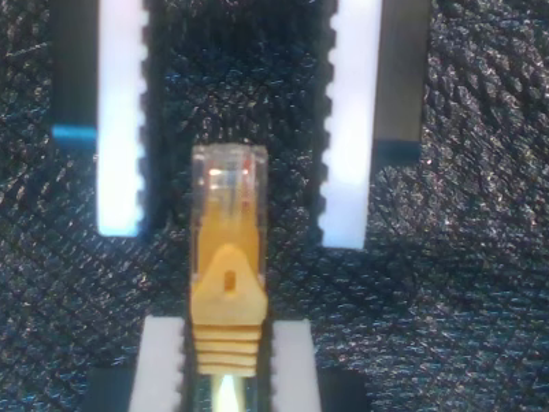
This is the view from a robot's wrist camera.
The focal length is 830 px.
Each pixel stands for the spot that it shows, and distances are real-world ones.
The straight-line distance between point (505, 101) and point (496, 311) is 0.10 m.
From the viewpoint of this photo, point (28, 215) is 0.40 m away.
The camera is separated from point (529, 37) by 0.41 m.
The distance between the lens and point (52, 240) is 0.40 m.
